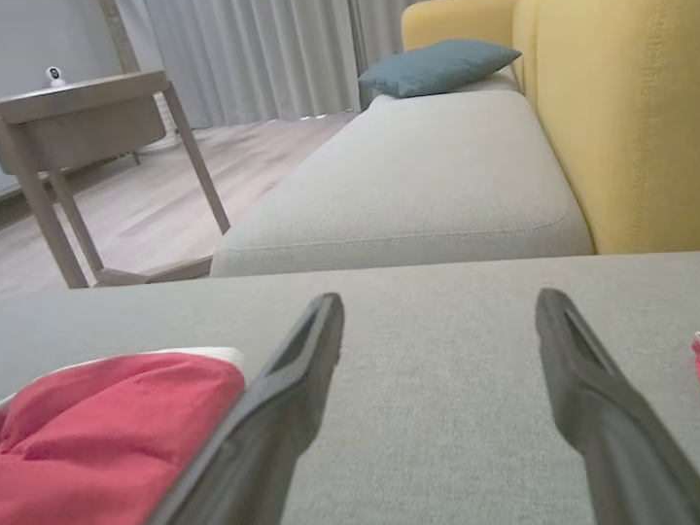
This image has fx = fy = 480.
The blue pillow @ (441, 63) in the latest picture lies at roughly 1.7 metres from the camera.
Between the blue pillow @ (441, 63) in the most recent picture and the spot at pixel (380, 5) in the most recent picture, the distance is 2.2 metres.
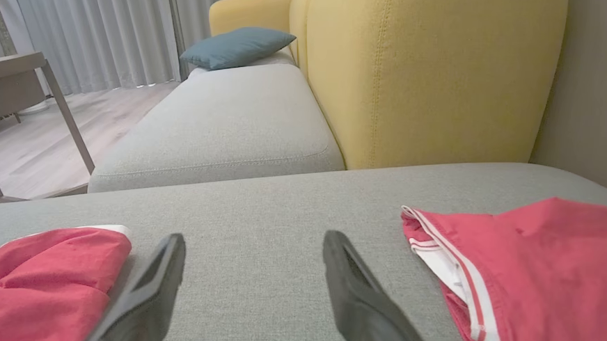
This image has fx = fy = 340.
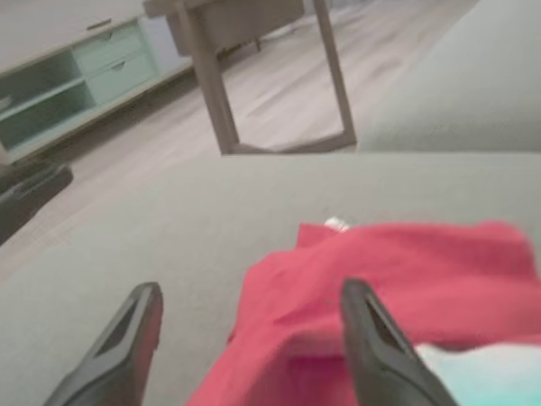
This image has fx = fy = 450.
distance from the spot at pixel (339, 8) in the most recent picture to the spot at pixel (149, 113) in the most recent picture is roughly 2.1 metres
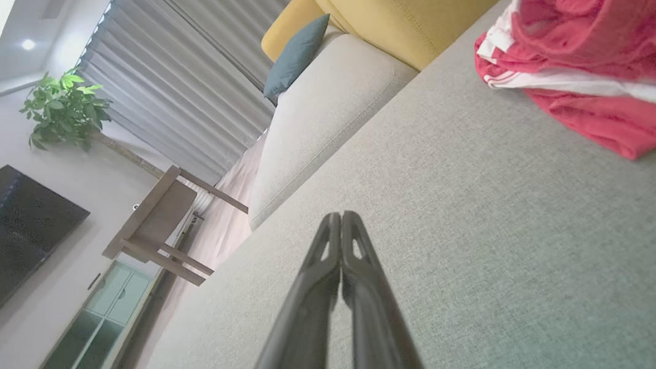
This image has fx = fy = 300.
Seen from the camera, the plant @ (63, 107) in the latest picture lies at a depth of 2.9 metres.
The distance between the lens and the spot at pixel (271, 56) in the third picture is 3.1 metres.
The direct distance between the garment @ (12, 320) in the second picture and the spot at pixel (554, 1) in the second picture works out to 0.8 metres.
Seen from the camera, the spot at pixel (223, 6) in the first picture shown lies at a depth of 3.8 metres.
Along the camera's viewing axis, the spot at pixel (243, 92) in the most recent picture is 3.8 metres out.
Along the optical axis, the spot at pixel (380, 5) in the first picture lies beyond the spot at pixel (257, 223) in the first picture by 2.7 metres.
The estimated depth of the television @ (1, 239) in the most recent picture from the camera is 2.1 metres.
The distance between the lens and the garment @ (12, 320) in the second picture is 0.2 metres.
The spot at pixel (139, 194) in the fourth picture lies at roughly 3.4 metres from the camera.
